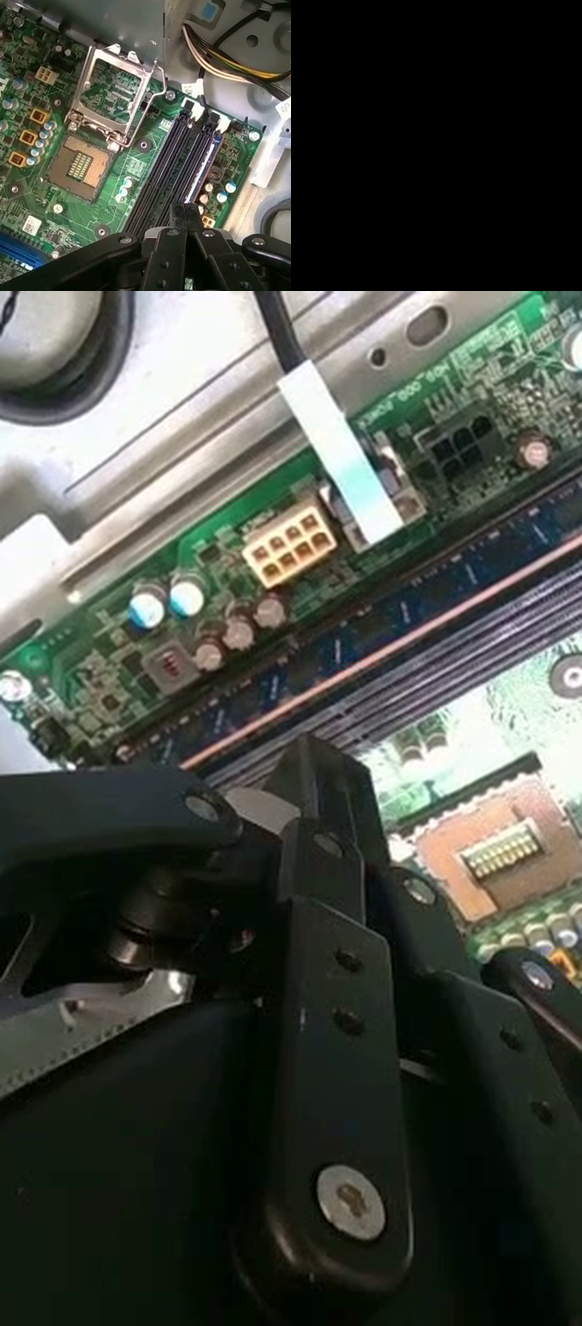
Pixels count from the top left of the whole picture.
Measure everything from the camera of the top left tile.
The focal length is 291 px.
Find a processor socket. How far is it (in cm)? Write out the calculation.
Location: (79, 163)
Opposite edges: (56, 156), (103, 179)
Size in the image = √((103 − 56)² + (179 − 156)²) = 52 px
Actual size ≈ 4.0 cm
Depth = focal length × actual size ÷ size in the image = 291 × 4.0 ÷ 52 = 22.4 cm
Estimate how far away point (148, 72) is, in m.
0.200
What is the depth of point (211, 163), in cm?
18.9
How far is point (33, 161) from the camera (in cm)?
21.6
